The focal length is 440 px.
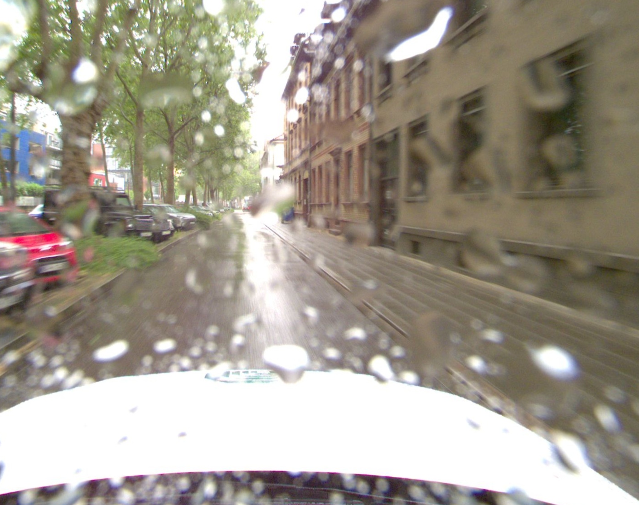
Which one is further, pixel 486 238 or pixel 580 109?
pixel 486 238

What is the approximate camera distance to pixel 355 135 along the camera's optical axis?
17085 mm

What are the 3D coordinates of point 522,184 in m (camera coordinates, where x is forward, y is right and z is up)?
(7.54, 3.05, 1.09)

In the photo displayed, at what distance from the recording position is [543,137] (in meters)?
7.32

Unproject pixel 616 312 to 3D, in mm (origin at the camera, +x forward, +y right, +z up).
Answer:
(6006, 3333, -638)

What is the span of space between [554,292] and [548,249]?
23.3 inches

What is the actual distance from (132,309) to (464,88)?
747 cm

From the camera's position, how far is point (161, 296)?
746 centimetres

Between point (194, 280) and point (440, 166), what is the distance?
5.92 meters

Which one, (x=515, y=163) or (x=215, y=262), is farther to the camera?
(x=215, y=262)

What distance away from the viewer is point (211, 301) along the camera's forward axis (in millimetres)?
7121

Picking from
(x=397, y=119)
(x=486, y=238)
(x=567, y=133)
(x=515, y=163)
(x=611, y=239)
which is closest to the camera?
(x=611, y=239)

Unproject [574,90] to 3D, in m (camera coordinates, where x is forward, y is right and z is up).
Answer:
(6.67, 3.42, 2.24)

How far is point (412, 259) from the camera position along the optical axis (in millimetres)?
11667

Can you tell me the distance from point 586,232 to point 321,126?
19748 millimetres

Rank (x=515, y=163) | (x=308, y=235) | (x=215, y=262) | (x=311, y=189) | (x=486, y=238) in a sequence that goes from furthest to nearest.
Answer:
(x=311, y=189), (x=308, y=235), (x=215, y=262), (x=486, y=238), (x=515, y=163)

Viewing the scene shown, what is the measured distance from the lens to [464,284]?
337 inches

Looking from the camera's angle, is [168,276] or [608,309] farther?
[168,276]

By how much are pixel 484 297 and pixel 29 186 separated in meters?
49.7

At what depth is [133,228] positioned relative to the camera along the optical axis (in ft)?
43.3

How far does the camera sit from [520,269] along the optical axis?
7.73 m

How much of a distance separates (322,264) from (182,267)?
350 centimetres

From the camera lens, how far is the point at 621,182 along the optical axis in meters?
5.85
